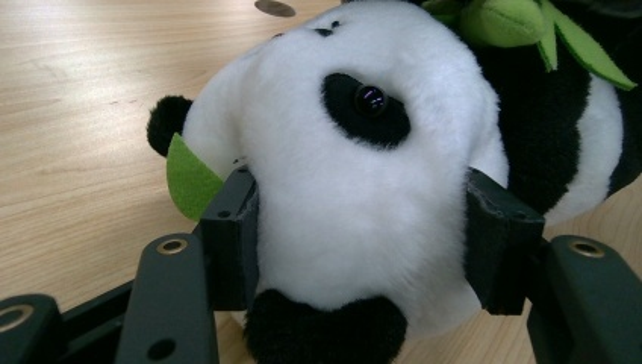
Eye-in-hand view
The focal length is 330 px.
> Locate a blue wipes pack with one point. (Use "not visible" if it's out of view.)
not visible
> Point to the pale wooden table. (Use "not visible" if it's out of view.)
(82,114)
